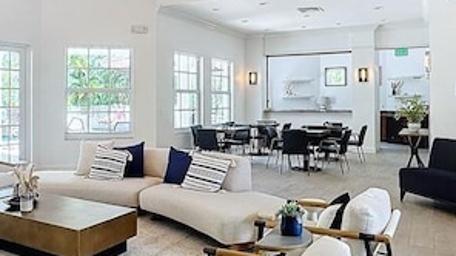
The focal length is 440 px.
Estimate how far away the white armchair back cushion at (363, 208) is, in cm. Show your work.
Endpoints: (344, 211), (391, 210)
Physical size ≈ 29.2 cm
Size in pixels = sqrt((391 - 344)^2 + (211 - 210)^2) = 47 px
Distance from the camera = focal length * physical size / size in pixels = 440 * 29.2 / 47 = 273.4 cm
